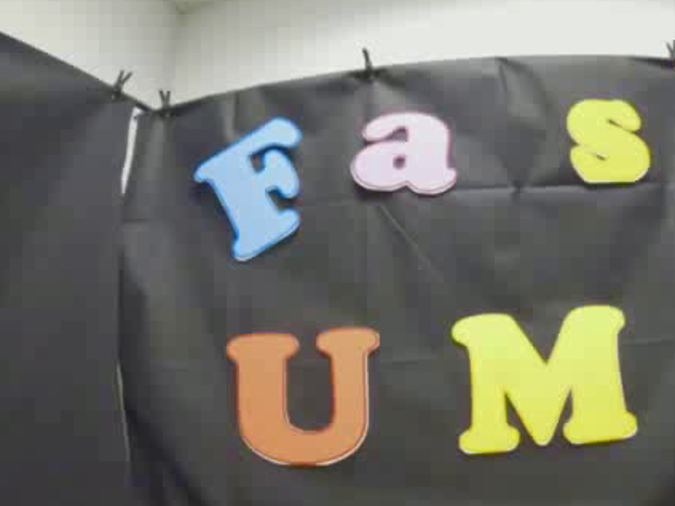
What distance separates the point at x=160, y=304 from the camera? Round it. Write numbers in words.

one hundred nine centimetres

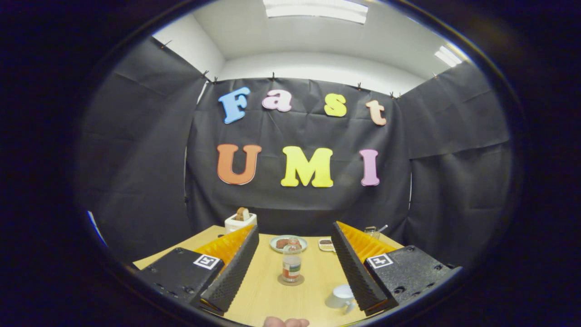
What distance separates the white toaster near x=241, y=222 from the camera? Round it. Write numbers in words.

sixty-one centimetres

